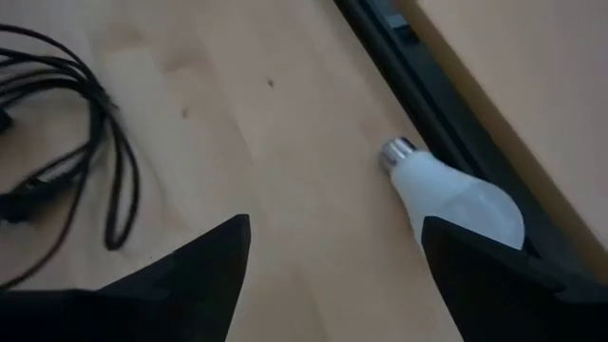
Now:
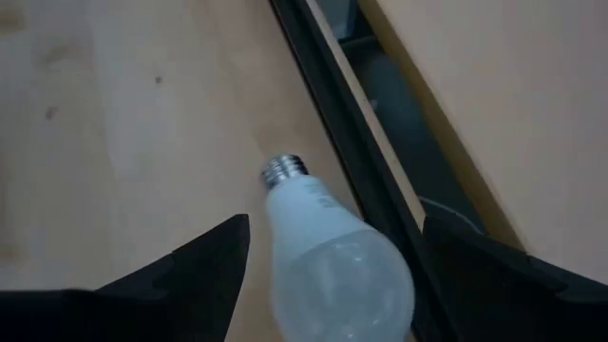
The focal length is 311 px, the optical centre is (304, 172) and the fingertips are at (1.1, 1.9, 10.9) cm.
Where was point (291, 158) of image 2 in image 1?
[402, 140]
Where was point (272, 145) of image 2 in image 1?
[373, 133]
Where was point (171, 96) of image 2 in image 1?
[282, 96]
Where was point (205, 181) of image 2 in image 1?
[329, 163]
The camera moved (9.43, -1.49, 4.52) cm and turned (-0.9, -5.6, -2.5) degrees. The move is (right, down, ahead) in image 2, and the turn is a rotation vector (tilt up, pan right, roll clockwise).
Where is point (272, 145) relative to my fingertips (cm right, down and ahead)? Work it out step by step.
Same point in image 1: (373, 133)
Lens distortion: small
Corrected for the turn = (373, 133) rotated by (0.9, 5.6, 2.5) degrees = (408, 131)
Shift in x = 408 - 272 = 136 px
Pixels from centre = 408 - 304 = 104 px
Depth = (focal length · move right - pixels from centre · move ahead) / shift = (311 · 9.43 - 104 · 4.52) / 136 = (2932.73 - 470.08) / 136 = 2462.65 / 136 = 18.1 cm
Right of the camera = (x - centre x) · depth / focal length = (272 - 304) · 18.1 / 311 = -1.9 cm
Down from the camera = (y - centre y) · depth / focal length = (145 - 172) · 18.1 / 311 = -1.6 cm
Offset = (right, down, depth) - fingertips = (-1.9, -1.6, 18.1) - (1.1, 1.9, 10.9) = (-3.0, -3.5, 7.2) cm
If I closed now, would that point be between the fingertips? no
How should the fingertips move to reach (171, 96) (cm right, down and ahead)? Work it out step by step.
Same point in image 1: (282, 96)
Lens distortion: small
Corrected for the turn = (282, 96) rotated by (0.9, 5.6, 2.5) degrees = (316, 91)
Shift in x = 316 - 171 = 145 px
Pixels from centre = 316 - 304 = 12 px
Depth = (focal length · move right - pixels from centre · move ahead) / shift = (311 · 9.43 - 12 · 4.52) / 145 = (2932.73 - 54.24) / 145 = 2878.49 / 145 = 19.9 cm
Right of the camera = (x - centre x) · depth / focal length = (171 - 304) · 19.9 / 311 = -8.5 cm
Down from the camera = (y - centre y) · depth / focal length = (96 - 172) · 19.9 / 311 = -4.9 cm
Offset = (right, down, depth) - fingertips = (-8.5, -4.9, 19.9) - (1.1, 1.9, 10.9) = (-9.6, -6.8, 9.0) cm
If I closed now, would that point be between the fingertips? no
